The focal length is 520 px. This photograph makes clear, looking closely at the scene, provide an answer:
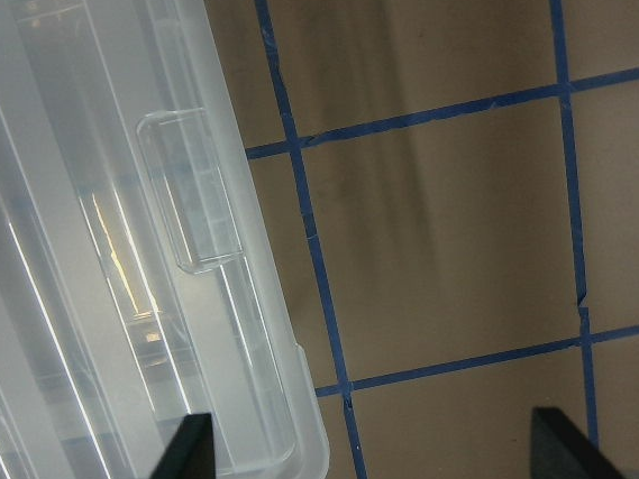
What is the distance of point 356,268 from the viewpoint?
48.3 centimetres

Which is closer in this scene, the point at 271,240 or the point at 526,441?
the point at 271,240

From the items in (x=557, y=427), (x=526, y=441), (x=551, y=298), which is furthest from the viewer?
(x=526, y=441)

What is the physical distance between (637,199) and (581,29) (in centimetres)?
16.0

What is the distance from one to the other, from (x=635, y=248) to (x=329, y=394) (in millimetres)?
320

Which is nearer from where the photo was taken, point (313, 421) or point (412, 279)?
point (313, 421)

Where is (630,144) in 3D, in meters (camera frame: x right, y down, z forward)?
(0.276, -0.085, 0.456)

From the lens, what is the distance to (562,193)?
46.7 cm

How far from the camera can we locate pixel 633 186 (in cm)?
46.5

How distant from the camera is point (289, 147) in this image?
45.4cm

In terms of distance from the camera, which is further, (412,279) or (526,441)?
(526,441)

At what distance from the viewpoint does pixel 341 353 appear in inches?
19.86

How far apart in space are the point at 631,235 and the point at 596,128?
4.21 inches

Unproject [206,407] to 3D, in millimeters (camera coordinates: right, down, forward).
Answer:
(-97, 145, 453)

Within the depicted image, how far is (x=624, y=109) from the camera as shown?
0.448m

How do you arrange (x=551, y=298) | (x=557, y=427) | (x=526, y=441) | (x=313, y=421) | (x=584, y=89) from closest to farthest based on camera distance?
1. (x=557, y=427)
2. (x=313, y=421)
3. (x=584, y=89)
4. (x=551, y=298)
5. (x=526, y=441)

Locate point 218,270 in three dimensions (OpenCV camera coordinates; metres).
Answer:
(-0.079, 0.025, 0.412)

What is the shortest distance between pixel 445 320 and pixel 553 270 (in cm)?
11.0

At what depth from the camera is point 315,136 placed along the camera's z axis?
0.452 m

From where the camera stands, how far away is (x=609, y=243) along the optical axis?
18.85 inches

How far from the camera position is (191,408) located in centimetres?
45.0

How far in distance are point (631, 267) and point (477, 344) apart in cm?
16.1
